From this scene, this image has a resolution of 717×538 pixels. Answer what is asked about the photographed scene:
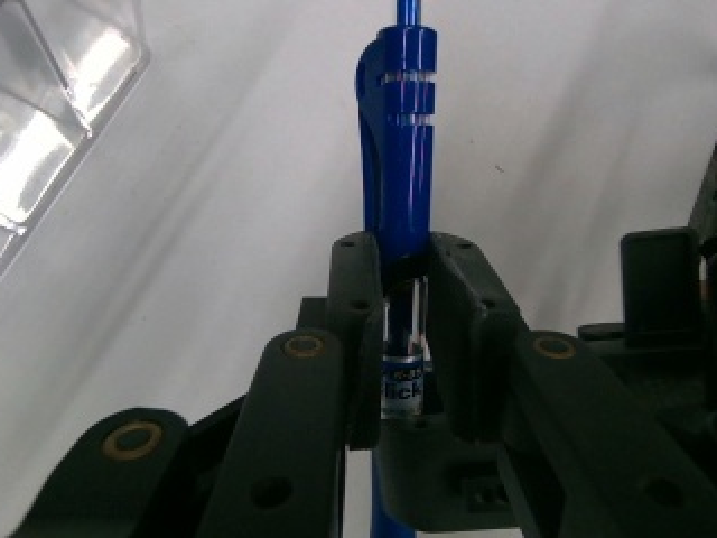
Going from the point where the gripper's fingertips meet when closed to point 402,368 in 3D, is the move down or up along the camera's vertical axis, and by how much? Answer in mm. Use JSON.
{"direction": "down", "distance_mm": 19}

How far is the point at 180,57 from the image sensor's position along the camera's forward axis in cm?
19.4

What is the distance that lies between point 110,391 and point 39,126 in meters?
0.098

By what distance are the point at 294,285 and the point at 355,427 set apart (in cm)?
12.4

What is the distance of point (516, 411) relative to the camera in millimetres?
75

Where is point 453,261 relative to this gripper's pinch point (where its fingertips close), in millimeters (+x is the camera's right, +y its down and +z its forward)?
(6, -4, -19)

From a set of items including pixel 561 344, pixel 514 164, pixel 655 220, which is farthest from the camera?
pixel 655 220

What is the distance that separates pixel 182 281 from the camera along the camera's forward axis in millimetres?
185

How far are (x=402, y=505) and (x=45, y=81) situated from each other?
187 millimetres

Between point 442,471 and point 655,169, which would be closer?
point 442,471

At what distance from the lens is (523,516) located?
7.1 centimetres

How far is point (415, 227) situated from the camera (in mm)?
104

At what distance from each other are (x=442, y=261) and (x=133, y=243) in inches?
5.20

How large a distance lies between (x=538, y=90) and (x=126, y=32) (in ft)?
0.635

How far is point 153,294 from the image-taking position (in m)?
0.181

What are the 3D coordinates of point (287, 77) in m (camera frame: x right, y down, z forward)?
(-0.030, -0.082, 0.207)

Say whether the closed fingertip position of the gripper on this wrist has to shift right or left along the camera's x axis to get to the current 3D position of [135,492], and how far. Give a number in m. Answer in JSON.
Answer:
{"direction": "left", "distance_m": 0.037}

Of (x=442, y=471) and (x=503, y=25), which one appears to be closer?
(x=442, y=471)

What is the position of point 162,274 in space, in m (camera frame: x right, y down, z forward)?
(-0.073, 0.002, 0.183)

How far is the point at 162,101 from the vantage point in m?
0.190

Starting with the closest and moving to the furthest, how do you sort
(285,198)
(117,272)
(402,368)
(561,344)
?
(561,344) < (402,368) < (117,272) < (285,198)

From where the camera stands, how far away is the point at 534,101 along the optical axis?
24.9cm

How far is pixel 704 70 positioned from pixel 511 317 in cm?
31.7

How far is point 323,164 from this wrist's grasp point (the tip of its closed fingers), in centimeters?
11.1

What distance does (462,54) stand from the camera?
0.237 m

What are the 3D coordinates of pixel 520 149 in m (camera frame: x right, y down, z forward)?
(0.082, -0.060, 0.242)

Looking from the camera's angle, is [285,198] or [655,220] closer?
[285,198]
